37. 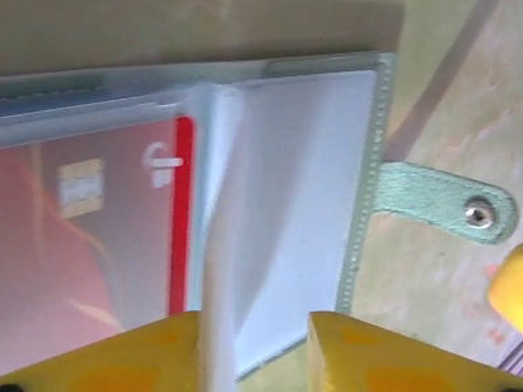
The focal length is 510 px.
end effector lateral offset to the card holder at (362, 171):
34mm to the right
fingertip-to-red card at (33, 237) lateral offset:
41mm to the left
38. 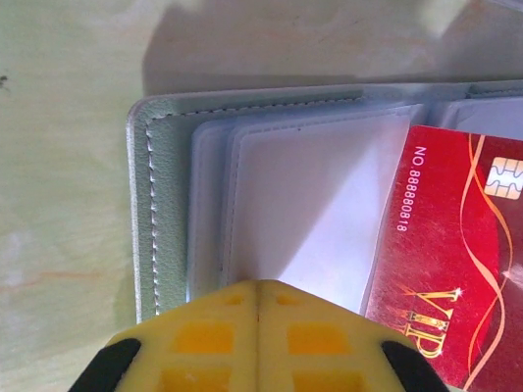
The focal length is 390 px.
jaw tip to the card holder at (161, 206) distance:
34mm
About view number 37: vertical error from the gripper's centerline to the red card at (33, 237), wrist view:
13mm up
